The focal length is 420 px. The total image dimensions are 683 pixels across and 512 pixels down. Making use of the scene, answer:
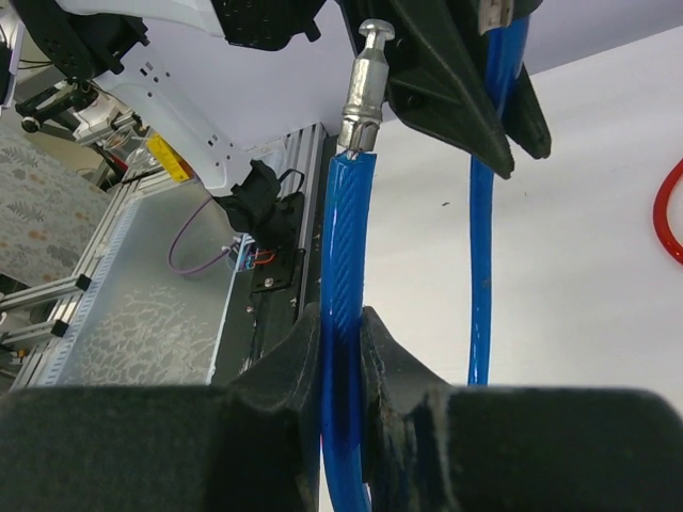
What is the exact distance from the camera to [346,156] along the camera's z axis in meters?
0.112

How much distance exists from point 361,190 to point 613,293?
0.426 metres

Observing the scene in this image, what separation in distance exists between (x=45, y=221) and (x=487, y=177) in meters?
2.405

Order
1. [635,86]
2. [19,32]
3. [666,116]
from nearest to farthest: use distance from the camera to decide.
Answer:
[666,116] → [635,86] → [19,32]

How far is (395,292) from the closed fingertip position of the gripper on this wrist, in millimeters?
400

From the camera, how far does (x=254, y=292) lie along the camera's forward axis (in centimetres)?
64.0

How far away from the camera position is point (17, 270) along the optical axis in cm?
186.3

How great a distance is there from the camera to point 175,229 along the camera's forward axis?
0.840m

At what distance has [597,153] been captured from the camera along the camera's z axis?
0.545 meters

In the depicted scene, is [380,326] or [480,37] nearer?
[380,326]

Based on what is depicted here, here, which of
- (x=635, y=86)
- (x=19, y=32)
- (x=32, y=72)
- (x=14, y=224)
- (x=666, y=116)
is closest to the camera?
(x=666, y=116)

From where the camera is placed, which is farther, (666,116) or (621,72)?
(621,72)

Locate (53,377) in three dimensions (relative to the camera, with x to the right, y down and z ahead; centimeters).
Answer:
(-50.9, 20.3, 72.1)

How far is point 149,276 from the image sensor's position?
2.568ft

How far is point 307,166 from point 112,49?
404mm

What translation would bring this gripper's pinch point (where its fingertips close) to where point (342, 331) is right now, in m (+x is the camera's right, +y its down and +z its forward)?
(0.000, 0.001, -0.033)

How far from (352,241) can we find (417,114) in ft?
0.419

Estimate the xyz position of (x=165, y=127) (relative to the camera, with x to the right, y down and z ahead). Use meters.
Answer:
(-0.212, -0.158, 0.490)

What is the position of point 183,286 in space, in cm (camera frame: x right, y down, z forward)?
(-28.2, 4.4, 72.5)

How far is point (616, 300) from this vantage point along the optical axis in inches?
16.85

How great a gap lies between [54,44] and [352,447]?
475mm

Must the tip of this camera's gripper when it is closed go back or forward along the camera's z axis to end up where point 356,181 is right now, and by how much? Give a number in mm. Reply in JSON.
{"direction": "back", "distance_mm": 37}

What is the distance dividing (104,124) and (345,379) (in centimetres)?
148.1

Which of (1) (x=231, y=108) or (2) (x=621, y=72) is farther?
(1) (x=231, y=108)

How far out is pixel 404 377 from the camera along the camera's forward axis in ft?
0.266

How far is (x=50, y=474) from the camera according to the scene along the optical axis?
0.099ft

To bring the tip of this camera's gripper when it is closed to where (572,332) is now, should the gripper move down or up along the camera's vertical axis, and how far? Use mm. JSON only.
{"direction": "down", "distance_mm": 55}
